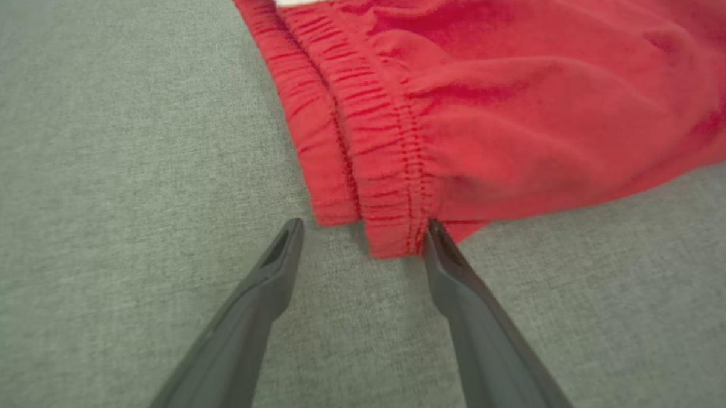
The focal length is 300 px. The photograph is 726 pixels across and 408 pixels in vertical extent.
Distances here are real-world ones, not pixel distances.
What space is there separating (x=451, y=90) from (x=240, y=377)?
0.097 metres

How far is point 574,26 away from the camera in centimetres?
12.7

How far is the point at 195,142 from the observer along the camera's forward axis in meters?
0.114

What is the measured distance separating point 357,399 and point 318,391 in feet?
0.038

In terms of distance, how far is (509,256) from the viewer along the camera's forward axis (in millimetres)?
106

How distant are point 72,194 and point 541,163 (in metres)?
0.165

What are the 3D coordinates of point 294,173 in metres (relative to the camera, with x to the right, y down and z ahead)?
(-0.026, -0.012, 0.111)

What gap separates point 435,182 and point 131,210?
0.347ft

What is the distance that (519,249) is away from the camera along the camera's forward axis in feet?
0.350

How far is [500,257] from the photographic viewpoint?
0.345 feet

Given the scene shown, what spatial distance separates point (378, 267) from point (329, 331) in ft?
0.083

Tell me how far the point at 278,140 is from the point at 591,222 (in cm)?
12.7

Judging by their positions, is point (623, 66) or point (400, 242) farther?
point (623, 66)

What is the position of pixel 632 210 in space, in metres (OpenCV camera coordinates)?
(0.110, 0.003, 0.118)

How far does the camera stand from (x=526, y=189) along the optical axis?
0.099 metres

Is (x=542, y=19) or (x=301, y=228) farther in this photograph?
(x=542, y=19)

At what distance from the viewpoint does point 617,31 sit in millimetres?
130

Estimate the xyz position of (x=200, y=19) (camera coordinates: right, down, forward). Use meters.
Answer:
(-0.086, -0.098, 0.149)

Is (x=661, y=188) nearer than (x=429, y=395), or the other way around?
(x=429, y=395)

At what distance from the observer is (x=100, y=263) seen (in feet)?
0.309

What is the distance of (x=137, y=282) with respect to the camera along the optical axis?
9.3cm
